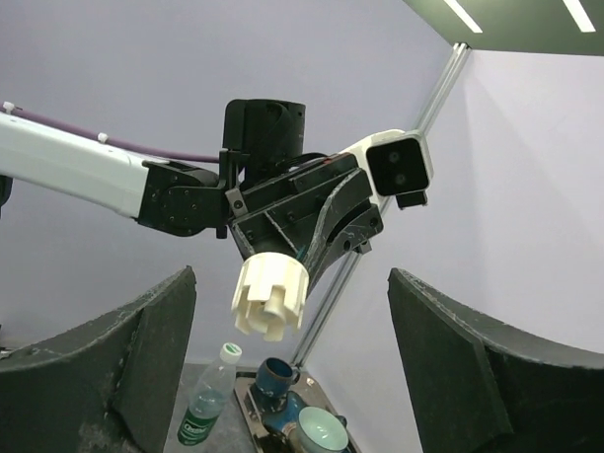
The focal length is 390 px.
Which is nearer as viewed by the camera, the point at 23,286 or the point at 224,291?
the point at 23,286

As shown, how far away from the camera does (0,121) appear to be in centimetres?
32.5

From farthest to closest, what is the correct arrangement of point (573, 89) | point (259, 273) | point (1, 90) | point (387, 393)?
1. point (387, 393)
2. point (573, 89)
3. point (1, 90)
4. point (259, 273)

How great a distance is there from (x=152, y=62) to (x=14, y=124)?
396 millimetres

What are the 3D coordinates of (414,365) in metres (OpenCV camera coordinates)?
(0.035, 0.043, 0.119)

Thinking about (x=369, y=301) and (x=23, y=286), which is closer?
(x=23, y=286)

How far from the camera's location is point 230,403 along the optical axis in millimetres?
816

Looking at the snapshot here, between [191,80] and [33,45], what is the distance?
24.5 cm

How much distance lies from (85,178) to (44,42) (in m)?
0.414

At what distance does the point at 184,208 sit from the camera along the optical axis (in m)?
0.330

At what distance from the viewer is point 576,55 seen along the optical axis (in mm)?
709

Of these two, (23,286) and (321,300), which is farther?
(321,300)

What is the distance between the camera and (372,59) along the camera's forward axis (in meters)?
0.857

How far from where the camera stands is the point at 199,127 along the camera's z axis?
2.457 feet

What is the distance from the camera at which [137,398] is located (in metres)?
0.093

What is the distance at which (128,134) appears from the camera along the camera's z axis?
0.697 m

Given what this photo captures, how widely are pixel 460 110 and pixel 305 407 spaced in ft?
2.453

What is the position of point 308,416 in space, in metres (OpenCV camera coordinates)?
(0.013, 0.394, 0.792)

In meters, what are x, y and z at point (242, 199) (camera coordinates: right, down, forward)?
(-0.040, -0.018, 0.258)

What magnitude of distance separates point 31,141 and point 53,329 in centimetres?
59.6

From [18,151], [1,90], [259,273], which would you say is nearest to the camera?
[259,273]

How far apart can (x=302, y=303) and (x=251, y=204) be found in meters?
0.117

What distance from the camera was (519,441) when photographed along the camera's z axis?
0.066 m
